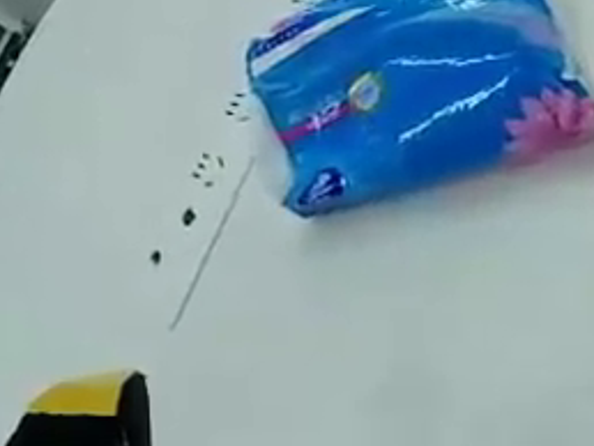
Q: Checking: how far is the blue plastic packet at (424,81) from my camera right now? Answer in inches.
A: Roughly 6.6 in
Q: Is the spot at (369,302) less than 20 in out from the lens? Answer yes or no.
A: Yes
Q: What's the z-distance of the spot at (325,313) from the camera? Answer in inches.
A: Roughly 8.2 in
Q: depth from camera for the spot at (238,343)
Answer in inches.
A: Roughly 9.1 in
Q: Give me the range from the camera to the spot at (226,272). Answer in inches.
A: Roughly 9.8 in
